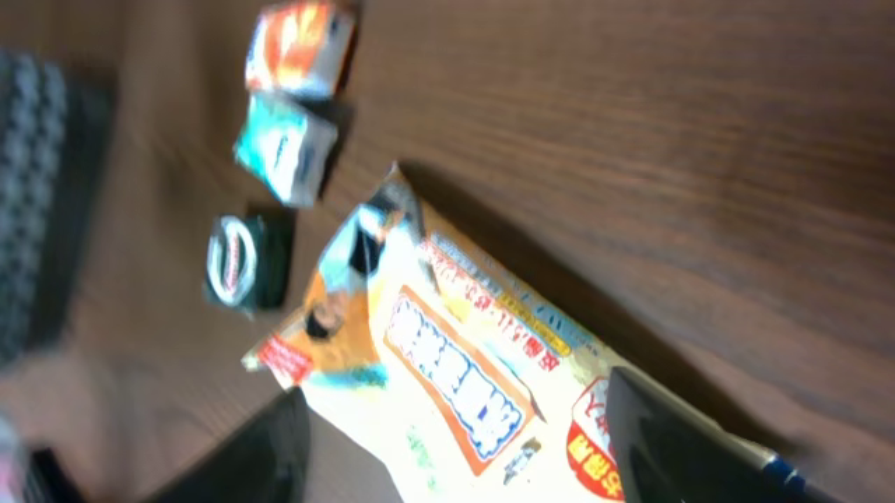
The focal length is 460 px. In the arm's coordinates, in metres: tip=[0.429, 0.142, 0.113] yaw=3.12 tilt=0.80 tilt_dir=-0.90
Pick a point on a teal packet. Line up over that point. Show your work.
Teal packet: at (287, 139)
Where the gripper would land: (571, 377)
Offset right in the image ≈ -0.172 m
Offset up in the image ≈ 0.129 m
Image right, in the arm's axes = (cos(yaw), sin(yaw)) = (cos(3.12), sin(3.12)) = (-1.000, 0.022)
Image up, in the arm's axes = (-sin(yaw), cos(yaw)) = (-0.022, -1.000)
Move = offset right * image right + offset up * image up = -0.172 * (-1.000, 0.022) + 0.129 * (-0.022, -1.000) = (0.169, -0.133) m
Goal = tip + move = (0.429, 0.142) + (0.169, -0.133) = (0.598, 0.009) m
Length of the move = sqrt(0.169^2 + (-0.133)^2) = 0.215 m
Lined up already (within 0.02 m)? 0.215 >= 0.02, so no
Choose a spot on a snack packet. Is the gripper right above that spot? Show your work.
Snack packet: at (305, 28)
Where the gripper would land: (571, 377)
Offset right in the image ≈ -0.162 m
Offset up in the image ≈ 0.202 m
Image right, in the arm's axes = (cos(yaw), sin(yaw)) = (cos(3.12), sin(3.12)) = (-1.000, 0.022)
Image up, in the arm's axes = (-sin(yaw), cos(yaw)) = (-0.022, -1.000)
Move = offset right * image right + offset up * image up = -0.162 * (-1.000, 0.022) + 0.202 * (-0.022, -1.000) = (0.158, -0.206) m
Goal = tip + move = (0.429, 0.142) + (0.158, -0.206) = (0.587, -0.064) m
Length of the move = sqrt(0.158^2 + (-0.206)^2) = 0.260 m
Lined up (within 0.02 m)? 0.260 >= 0.02, so no
